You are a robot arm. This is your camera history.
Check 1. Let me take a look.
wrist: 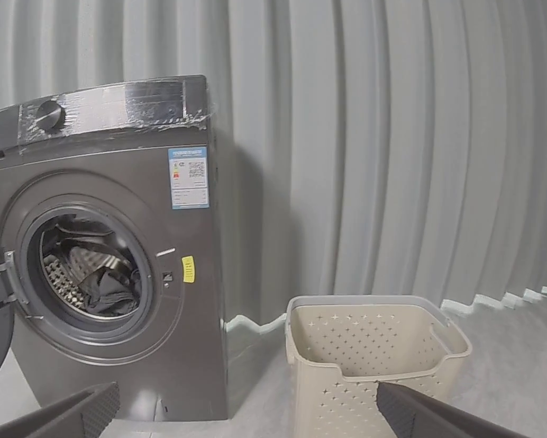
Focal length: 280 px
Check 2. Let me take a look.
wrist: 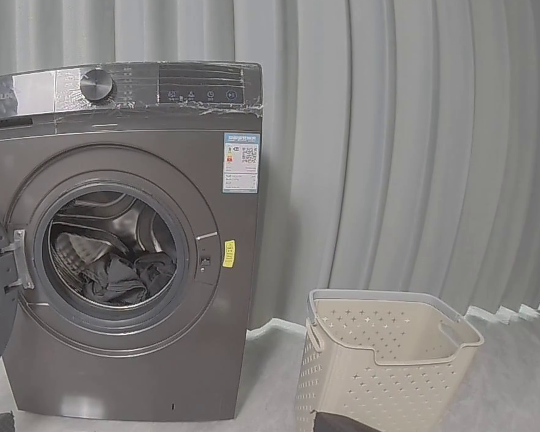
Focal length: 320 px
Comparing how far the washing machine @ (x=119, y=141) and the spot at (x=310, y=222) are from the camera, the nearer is the washing machine @ (x=119, y=141).
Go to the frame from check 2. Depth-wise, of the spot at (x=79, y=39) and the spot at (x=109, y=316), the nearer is the spot at (x=109, y=316).
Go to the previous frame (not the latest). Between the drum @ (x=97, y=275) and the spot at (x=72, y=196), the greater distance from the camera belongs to the drum @ (x=97, y=275).
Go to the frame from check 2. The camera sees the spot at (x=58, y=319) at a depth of 55.7 cm.
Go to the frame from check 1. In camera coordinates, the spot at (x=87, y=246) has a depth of 75.6 cm.
